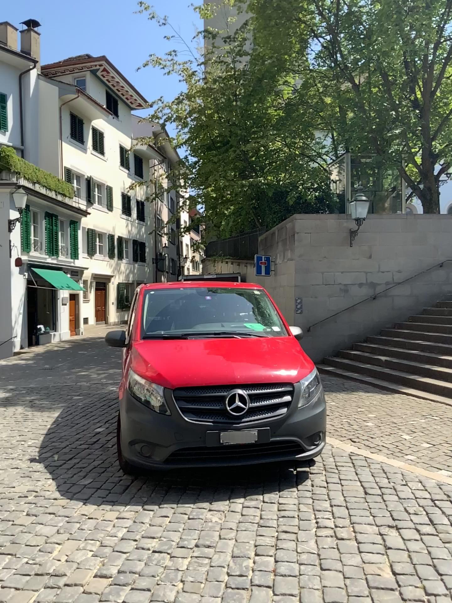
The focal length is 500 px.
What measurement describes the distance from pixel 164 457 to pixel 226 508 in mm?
788

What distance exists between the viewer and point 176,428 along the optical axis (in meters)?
4.08

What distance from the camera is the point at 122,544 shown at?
317 centimetres

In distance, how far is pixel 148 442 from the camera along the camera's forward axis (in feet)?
14.1

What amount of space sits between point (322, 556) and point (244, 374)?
1482mm

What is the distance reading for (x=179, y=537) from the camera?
3.28 m

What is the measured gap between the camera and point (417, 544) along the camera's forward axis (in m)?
3.17

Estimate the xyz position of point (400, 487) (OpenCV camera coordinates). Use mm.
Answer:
(1407, 1525, 4070)

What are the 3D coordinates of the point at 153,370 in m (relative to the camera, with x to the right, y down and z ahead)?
(-0.62, 0.59, 4.23)

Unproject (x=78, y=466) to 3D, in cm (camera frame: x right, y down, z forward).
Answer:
(-138, 153, 462)

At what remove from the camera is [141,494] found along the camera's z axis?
13.4 ft

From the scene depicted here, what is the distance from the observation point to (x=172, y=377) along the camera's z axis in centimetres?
412

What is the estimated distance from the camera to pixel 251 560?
2973 millimetres

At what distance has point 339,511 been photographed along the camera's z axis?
3.62m
